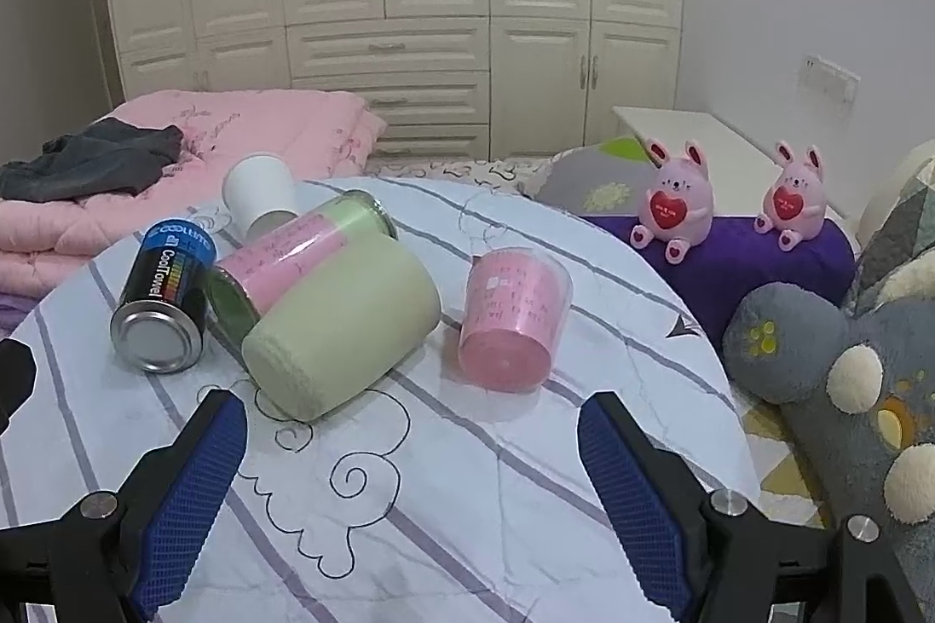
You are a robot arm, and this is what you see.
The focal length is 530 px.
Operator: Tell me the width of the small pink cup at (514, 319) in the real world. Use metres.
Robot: 0.058 m.
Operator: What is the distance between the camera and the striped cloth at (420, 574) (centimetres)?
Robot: 20.7 cm.
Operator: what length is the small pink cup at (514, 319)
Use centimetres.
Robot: 8.8 cm.
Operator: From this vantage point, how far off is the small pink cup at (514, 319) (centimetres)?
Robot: 28.4 cm.
